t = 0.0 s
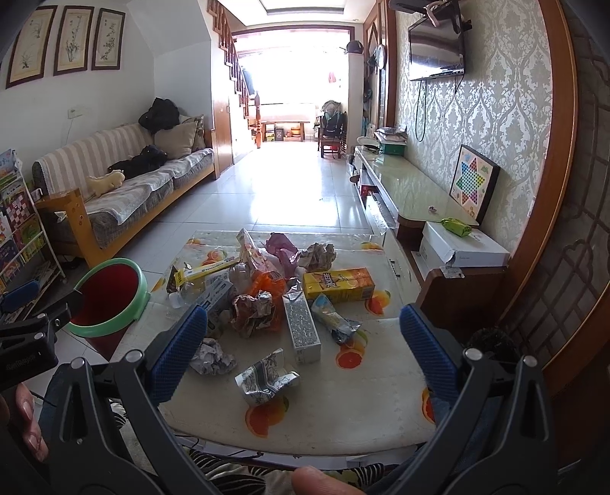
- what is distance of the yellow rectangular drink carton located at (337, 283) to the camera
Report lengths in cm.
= 42.6
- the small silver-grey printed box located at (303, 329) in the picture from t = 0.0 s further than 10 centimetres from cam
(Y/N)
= Y
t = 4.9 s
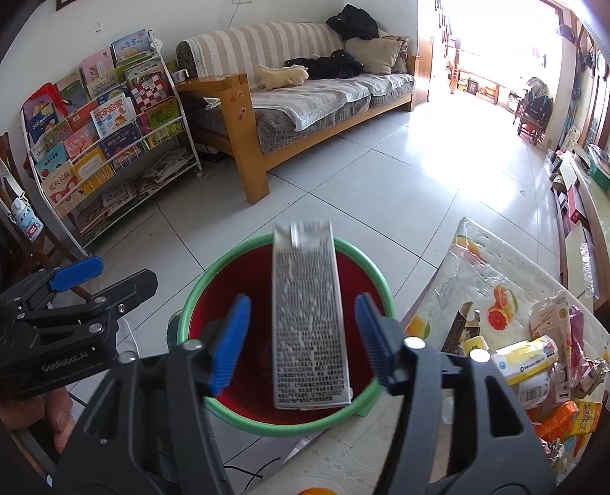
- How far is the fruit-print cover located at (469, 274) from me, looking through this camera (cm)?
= 27.3
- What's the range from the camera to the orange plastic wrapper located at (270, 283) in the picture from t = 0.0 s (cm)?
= 39.0
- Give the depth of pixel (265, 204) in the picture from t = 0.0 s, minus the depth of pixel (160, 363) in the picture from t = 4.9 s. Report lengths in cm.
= 183.3
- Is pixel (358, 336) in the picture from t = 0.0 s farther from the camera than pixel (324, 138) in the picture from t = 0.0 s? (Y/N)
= N
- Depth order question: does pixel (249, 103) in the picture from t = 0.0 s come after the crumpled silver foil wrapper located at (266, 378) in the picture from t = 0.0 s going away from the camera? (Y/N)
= Y
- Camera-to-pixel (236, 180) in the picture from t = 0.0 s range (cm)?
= 247.1
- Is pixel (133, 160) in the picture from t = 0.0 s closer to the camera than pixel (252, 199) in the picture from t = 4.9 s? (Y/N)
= N
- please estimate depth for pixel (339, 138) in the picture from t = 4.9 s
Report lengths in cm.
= 145.6
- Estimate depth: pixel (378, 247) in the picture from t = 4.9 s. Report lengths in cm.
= 86.2
